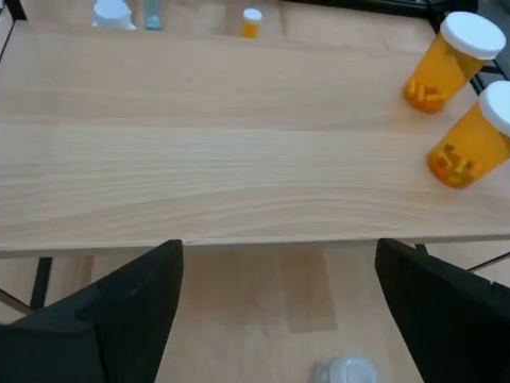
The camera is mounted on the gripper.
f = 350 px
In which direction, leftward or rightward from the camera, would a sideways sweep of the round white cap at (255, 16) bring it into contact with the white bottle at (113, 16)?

leftward

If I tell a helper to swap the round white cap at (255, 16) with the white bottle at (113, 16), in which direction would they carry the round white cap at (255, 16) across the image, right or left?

left

